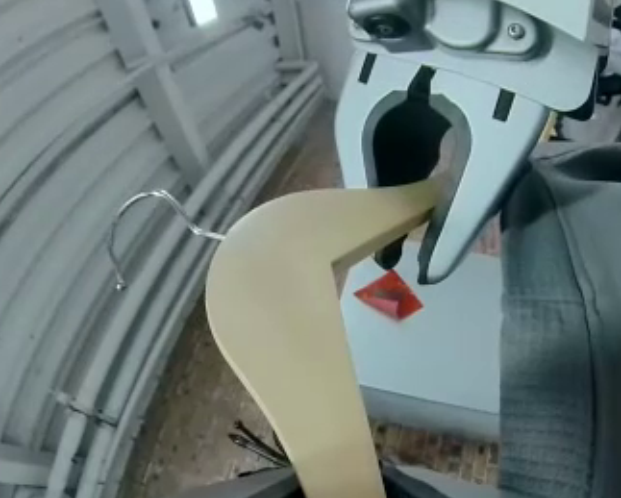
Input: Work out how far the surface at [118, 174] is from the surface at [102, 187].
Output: 0.13 meters
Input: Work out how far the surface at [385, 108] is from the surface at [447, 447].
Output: 1.28 meters
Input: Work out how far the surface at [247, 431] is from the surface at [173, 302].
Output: 1.05 meters
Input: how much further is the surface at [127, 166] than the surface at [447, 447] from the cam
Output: 0.66 meters
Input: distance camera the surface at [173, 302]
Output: 1.48 meters
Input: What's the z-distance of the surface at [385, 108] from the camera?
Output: 0.14 meters
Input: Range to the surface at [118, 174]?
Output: 1.53 meters
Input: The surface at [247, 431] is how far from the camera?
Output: 0.61 meters
